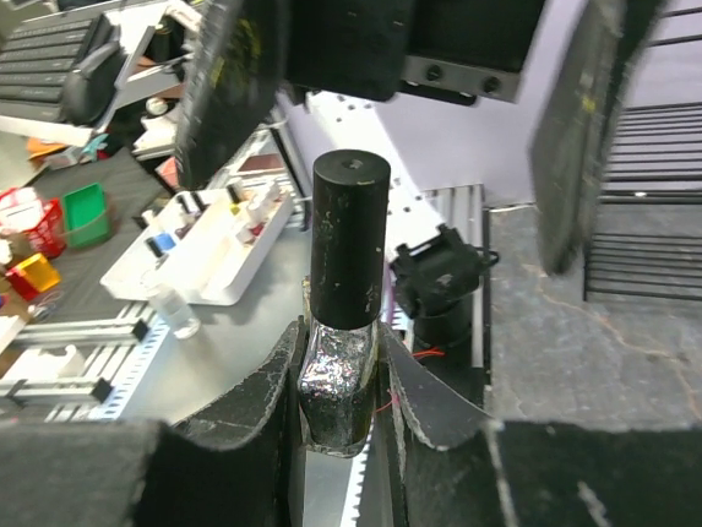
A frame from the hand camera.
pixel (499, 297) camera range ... 60 centimetres
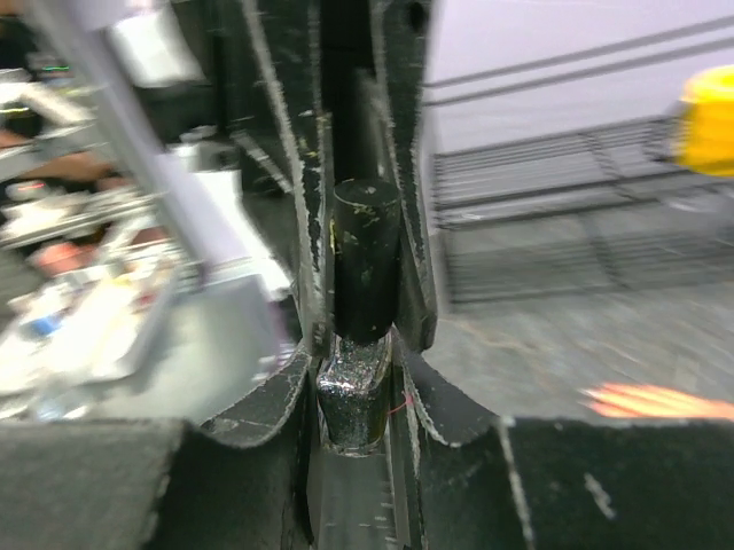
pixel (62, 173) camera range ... 117 centimetres
